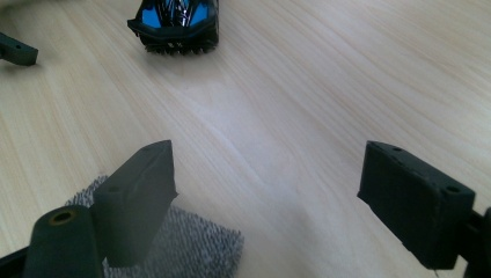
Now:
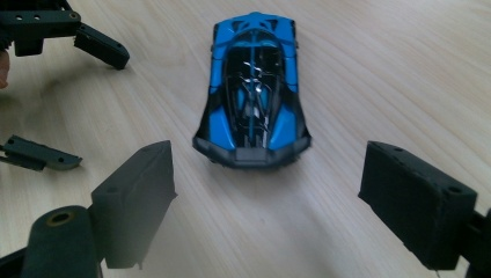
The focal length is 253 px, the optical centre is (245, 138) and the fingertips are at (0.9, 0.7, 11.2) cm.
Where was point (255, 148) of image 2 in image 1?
[175, 26]
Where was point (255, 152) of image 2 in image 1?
[175, 29]
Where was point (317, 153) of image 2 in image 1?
[231, 44]
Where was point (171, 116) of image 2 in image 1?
[117, 27]
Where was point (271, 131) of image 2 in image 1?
[189, 18]
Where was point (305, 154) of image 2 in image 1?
[222, 46]
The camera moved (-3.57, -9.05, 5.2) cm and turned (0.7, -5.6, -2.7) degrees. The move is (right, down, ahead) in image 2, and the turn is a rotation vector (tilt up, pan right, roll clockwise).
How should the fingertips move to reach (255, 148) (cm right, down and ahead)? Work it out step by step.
Same point in image 1: (175, 26)
Lens distortion: small
Without the rotation = (175, 26) rotated by (-0.7, 5.6, 2.7) degrees = (206, 29)
Disparity in y = 29 - 148 = -119 px
Pixels from centre = 29 - 138 = -109 px
Depth = (focal length × move down - pixels from centre × move ahead) / disparity = (253 × (-9.05) - (-109) × 5.2) / (-119) = (-2289.65 - (-566.8)) / (-119) = -1722.85 / (-119) = 14.5 cm
Right of the camera = (x - centre x) × depth / focal length = (255 - 245) × 14.5 / 253 = 0.6 cm
Down from the camera = (y - centre y) × depth / focal length = (148 - 138) × 14.5 / 253 = 0.6 cm
Offset = (right, down, depth) - fingertips = (0.6, 0.6, 14.5) - (0.9, 0.7, 11.2) = (-0.3, -0.1, 3.3) cm
Between the fingers? no
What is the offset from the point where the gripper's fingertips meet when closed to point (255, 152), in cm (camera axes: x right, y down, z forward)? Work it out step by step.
Same point in image 1: (175, 29)
Lens distortion: small
Without the rotation = (175, 29) rotated by (-0.7, 5.6, 2.7) degrees = (206, 32)
Disparity in y = 32 - 152 = -120 px
Pixels from centre = 32 - 138 = -106 px
Depth = (focal length × move down - pixels from centre × move ahead) / disparity = (253 × (-9.05) - (-106) × 5.2) / (-120) = (-2289.65 - (-551.2)) / (-120) = -1738.45 / (-120) = 14.5 cm
Right of the camera = (x - centre x) × depth / focal length = (255 - 245) × 14.5 / 253 = 0.6 cm
Down from the camera = (y - centre y) × depth / focal length = (152 - 138) × 14.5 / 253 = 0.8 cm
Offset = (right, down, depth) - fingertips = (0.6, 0.8, 14.5) - (0.9, 0.7, 11.2) = (-0.3, 0.1, 3.3) cm
Between the fingers? no
